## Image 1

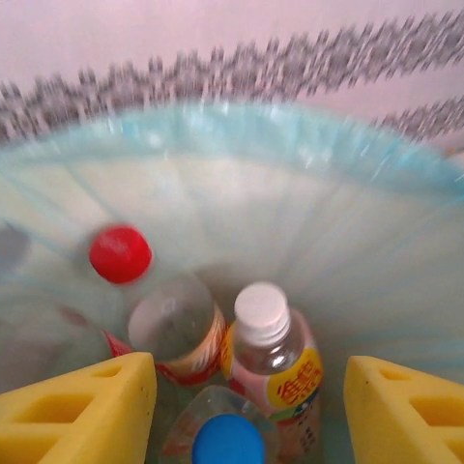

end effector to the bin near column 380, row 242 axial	11 cm
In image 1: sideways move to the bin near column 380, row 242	right 7 cm
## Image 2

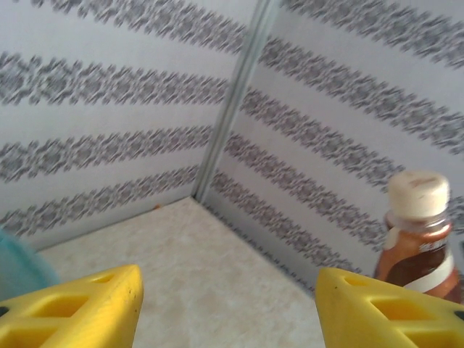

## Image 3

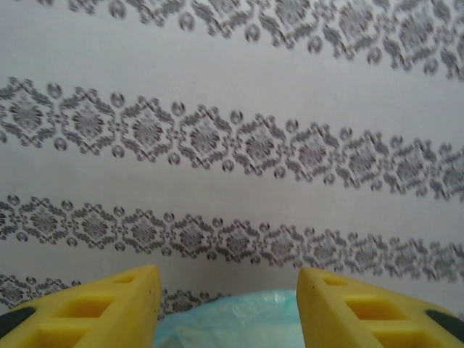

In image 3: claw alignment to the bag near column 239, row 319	right 1 cm, down 9 cm
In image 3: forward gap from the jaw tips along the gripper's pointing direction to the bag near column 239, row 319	5 cm
